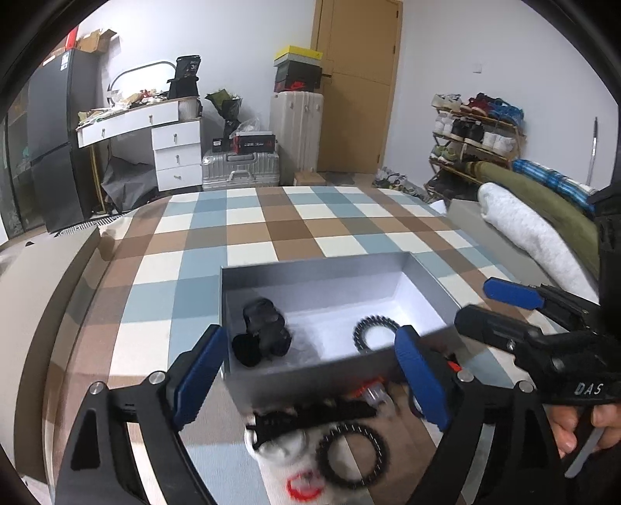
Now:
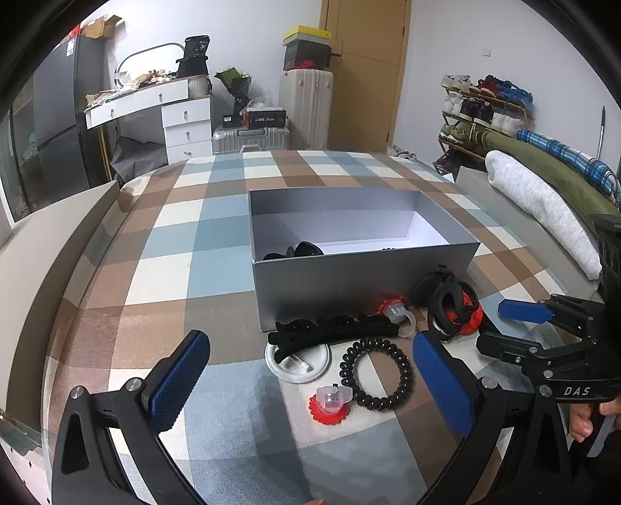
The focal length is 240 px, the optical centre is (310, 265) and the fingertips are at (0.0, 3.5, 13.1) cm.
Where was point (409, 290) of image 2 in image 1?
[389, 371]
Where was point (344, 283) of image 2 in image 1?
[321, 381]
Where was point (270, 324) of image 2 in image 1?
[248, 409]
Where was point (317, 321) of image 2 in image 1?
[294, 408]
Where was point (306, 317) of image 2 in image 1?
[283, 406]
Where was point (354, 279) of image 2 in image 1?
[332, 376]
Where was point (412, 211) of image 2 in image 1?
[399, 272]
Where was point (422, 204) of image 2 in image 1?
[409, 264]
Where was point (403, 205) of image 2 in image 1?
[390, 268]
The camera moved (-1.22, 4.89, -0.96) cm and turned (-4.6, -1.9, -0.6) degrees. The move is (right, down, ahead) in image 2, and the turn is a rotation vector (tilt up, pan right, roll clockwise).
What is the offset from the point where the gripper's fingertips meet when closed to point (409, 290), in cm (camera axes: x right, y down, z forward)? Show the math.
Same point in image 1: (389, 371)
Lens distortion: too large to triangulate
Depth by eye ≈ 17.6 cm
Right of the camera ≈ 7.7 cm
Down from the camera ≈ 1.9 cm
From the fingertips = (right, down, depth) − fingertips = (7.7, 1.9, 17.6) − (0.0, 3.5, 13.1) = (7.7, -1.6, 4.5) cm
Would the fingertips close on that exact spot? no
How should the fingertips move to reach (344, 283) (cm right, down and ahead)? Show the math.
Same point in image 1: (321, 381)
Lens distortion: too large to triangulate
Depth by eye ≈ 14.8 cm
Right of the camera = (x − centre x) × depth / focal length = (344 − 310) × 14.8 / 240 = 2.1 cm
Down from the camera = (y − centre y) × depth / focal length = (283 − 265) × 14.8 / 240 = 1.1 cm
From the fingertips = (right, down, depth) − fingertips = (2.1, 1.1, 14.8) − (0.0, 3.5, 13.1) = (2.1, -2.4, 1.7) cm
Would the fingertips close on that exact spot? no
